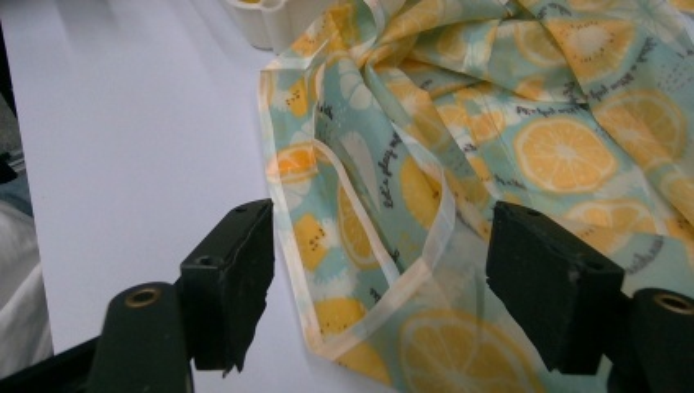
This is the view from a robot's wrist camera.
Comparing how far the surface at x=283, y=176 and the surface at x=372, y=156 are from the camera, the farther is the surface at x=283, y=176.
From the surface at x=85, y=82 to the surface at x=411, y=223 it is 0.28 m.
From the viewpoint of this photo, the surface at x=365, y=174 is 0.15 m away.
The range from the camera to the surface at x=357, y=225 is 0.16 m.
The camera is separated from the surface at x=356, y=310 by 0.16 m.
